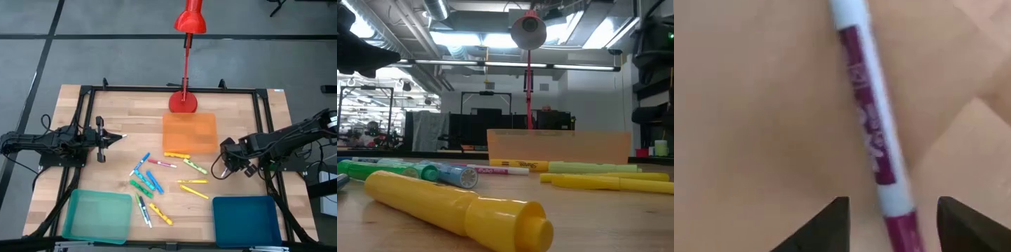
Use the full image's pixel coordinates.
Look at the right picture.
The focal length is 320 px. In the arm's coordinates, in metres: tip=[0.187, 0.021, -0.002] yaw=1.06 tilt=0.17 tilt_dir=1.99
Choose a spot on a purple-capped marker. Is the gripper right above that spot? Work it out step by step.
Purple-capped marker: pixel (873, 161)
Going straight down, the gripper lands at: (890, 212)
Error right in the picture ≈ -0.006 m
Error up in the picture ≈ 0.019 m
Picture right, in the arm's axes = (cos(yaw), sin(yaw)) = (cos(1.06), sin(1.06)) = (0.489, 0.872)
Picture up, in the arm's axes = (-sin(yaw), cos(yaw)) = (-0.872, 0.489)
Move = error right × picture right + error up × picture up = -0.006 × (0.489, 0.872) + 0.019 × (-0.872, 0.489) = (-0.020, 0.004) m
Goal = tip + move = (0.187, 0.021) + (-0.020, 0.004) = (0.167, 0.025) m
Distance to move = √((-0.020)² + 0.004²) = 0.02040 m
Lined up (within 0.02 m)? 0.02040 ≥ 0.02, so no
